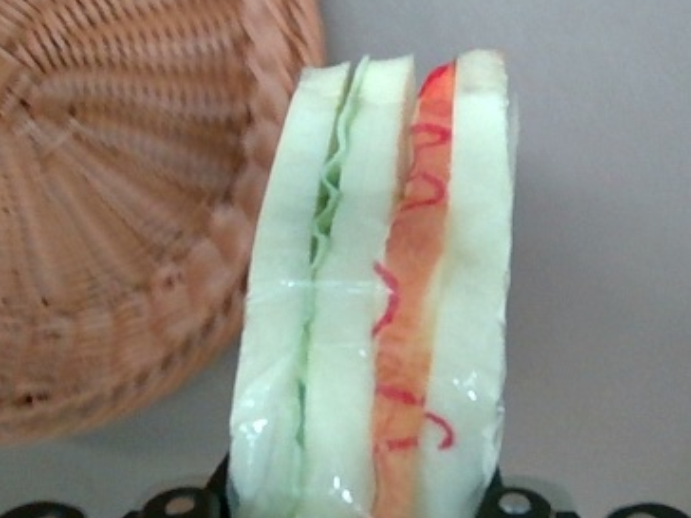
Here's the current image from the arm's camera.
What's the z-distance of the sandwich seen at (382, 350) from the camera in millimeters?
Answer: 134 millimetres
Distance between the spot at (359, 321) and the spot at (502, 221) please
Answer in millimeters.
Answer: 35 millimetres
